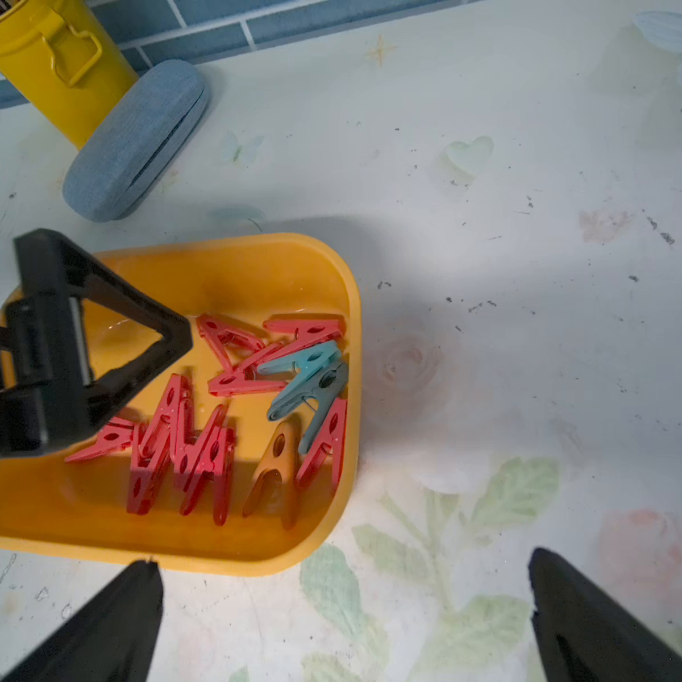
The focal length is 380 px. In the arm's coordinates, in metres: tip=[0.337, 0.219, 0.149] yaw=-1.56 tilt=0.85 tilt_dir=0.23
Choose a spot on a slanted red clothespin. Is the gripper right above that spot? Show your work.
Slanted red clothespin: at (331, 434)
Where the gripper would land: (394, 536)
Offset right in the image ≈ -0.033 m
Offset up in the image ≈ 0.052 m
Image right, in the arm's axes = (cos(yaw), sin(yaw)) = (cos(-1.56), sin(-1.56)) = (0.011, -1.000)
Image up, in the arm's axes = (-sin(yaw), cos(yaw)) = (1.000, 0.011)
Move = offset right × image right + offset up × image up = -0.033 × (0.011, -1.000) + 0.052 × (1.000, 0.011) = (0.052, 0.034) m
Target = tip + move = (0.337, 0.219) + (0.052, 0.034) = (0.389, 0.253) m
Distance to move = √(0.052² + 0.034²) = 0.062 m
Lined up (within 0.02 m)? 0.062 ≥ 0.02, so no
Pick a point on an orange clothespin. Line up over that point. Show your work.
Orange clothespin: at (278, 462)
Where the gripper would land: (394, 536)
Offset right in the image ≈ -0.068 m
Offset up in the image ≈ 0.038 m
Image right, in the arm's axes = (cos(yaw), sin(yaw)) = (cos(-1.56), sin(-1.56)) = (0.011, -1.000)
Image up, in the arm's axes = (-sin(yaw), cos(yaw)) = (1.000, 0.011)
Move = offset right × image right + offset up × image up = -0.068 × (0.011, -1.000) + 0.038 × (1.000, 0.011) = (0.037, 0.068) m
Target = tip + move = (0.337, 0.219) + (0.037, 0.068) = (0.374, 0.287) m
Distance to move = √(0.037² + 0.068²) = 0.077 m
Lined up before the move (within 0.02 m)? 0.077 ≥ 0.02, so no
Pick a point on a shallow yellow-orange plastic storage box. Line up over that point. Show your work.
Shallow yellow-orange plastic storage box: at (42, 505)
Where the gripper would land: (394, 536)
Offset right in the image ≈ -0.226 m
Offset up in the image ≈ 0.014 m
Image right, in the arm's axes = (cos(yaw), sin(yaw)) = (cos(-1.56), sin(-1.56)) = (0.011, -1.000)
Image up, in the arm's axes = (-sin(yaw), cos(yaw)) = (1.000, 0.011)
Move = offset right × image right + offset up × image up = -0.226 × (0.011, -1.000) + 0.014 × (1.000, 0.011) = (0.012, 0.226) m
Target = tip + move = (0.337, 0.219) + (0.012, 0.226) = (0.349, 0.445) m
Distance to move = √(0.012² + 0.226²) = 0.226 m
Lined up before the move (within 0.02 m)? 0.226 ≥ 0.02, so no
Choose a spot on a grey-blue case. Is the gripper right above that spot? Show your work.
Grey-blue case: at (122, 159)
Where the gripper would land: (394, 536)
Offset right in the image ≈ -0.212 m
Offset up in the image ≈ 0.271 m
Image right, in the arm's axes = (cos(yaw), sin(yaw)) = (cos(-1.56), sin(-1.56)) = (0.011, -1.000)
Image up, in the arm's axes = (-sin(yaw), cos(yaw)) = (1.000, 0.011)
Move = offset right × image right + offset up × image up = -0.212 × (0.011, -1.000) + 0.271 × (1.000, 0.011) = (0.269, 0.215) m
Target = tip + move = (0.337, 0.219) + (0.269, 0.215) = (0.606, 0.434) m
Distance to move = √(0.269² + 0.215²) = 0.344 m
Lined up (within 0.02 m)? 0.344 ≥ 0.02, so no
